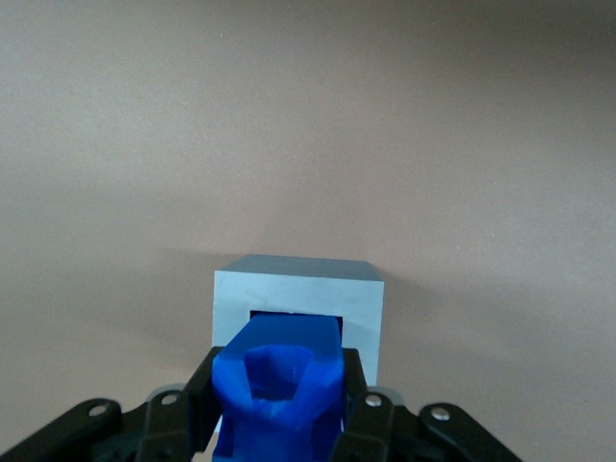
Query: please estimate depth for the table at (308, 125)
In mm, please. Roughly is fine. Digits only.
Result: 269
Query: Camera distance of the point at (293, 243)? In mm, please. Roughly is fine. Digits only.
Result: 273
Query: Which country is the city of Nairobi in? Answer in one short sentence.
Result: Nairobi is in Kenya.
Query: Tell me if the point at (578, 391) is beyond 100 millimetres from the camera.
Result: Yes
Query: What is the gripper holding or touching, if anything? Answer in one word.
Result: block
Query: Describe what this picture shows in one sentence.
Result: A gripper with blue and black parts is at a pale blue-grey block with a dark opening in its front, against a plain beige-grey surface.
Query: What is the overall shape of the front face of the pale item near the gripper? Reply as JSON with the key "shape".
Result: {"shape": "rectangular"}
Query: How far away from the viewer does the point at (209, 123) sit? In mm, please. Roughly is fine. Digits only.
Result: 270
